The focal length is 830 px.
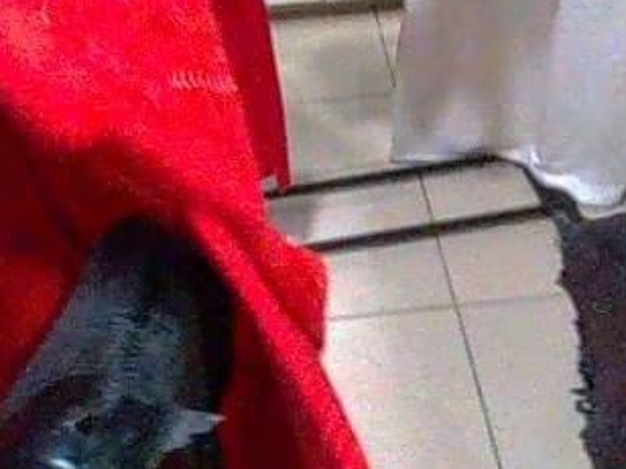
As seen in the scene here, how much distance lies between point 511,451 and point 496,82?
1.587ft

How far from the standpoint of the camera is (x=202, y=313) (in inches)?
3.12

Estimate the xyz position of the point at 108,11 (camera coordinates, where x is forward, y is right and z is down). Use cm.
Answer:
(8.7, -2.2, -2.4)

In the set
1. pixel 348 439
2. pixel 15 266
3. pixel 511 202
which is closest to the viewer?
pixel 348 439

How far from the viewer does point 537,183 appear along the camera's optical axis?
3.712 feet

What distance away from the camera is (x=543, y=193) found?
1117mm

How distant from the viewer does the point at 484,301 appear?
102.4cm

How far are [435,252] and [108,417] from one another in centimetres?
104.3

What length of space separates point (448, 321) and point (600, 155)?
301 mm

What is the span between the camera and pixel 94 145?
7.9cm

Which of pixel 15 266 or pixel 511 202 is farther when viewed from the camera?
pixel 511 202

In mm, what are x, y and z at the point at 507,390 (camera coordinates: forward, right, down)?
(945, 226, 182)

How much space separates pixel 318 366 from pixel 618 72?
3.264ft

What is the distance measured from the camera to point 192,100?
87 millimetres

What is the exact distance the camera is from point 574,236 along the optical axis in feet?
0.311

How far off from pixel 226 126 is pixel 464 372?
36.02 inches

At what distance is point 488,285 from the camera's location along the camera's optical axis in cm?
104.0

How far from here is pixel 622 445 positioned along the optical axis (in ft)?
0.273

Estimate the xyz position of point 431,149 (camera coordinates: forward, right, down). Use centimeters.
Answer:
(117.6, 17.4, -12.5)

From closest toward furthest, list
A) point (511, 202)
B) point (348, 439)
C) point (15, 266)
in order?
1. point (348, 439)
2. point (15, 266)
3. point (511, 202)

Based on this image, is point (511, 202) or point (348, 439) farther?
point (511, 202)

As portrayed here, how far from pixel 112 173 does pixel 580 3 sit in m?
0.976

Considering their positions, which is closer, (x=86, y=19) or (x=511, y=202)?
(x=86, y=19)
